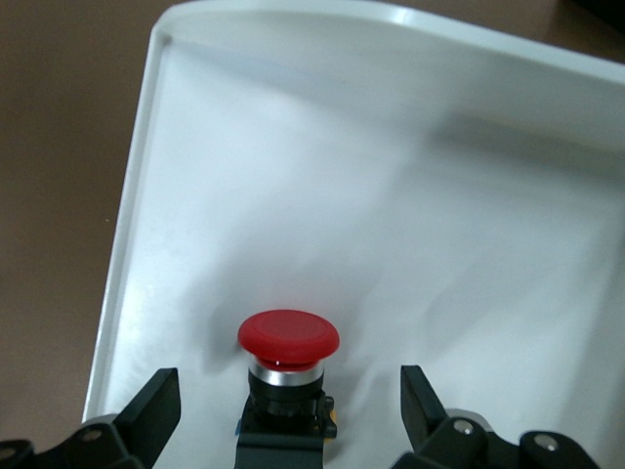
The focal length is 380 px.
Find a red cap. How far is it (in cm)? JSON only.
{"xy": [291, 339], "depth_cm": 18.0}
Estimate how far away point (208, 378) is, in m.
0.216
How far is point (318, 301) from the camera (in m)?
0.212
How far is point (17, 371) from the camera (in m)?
0.319
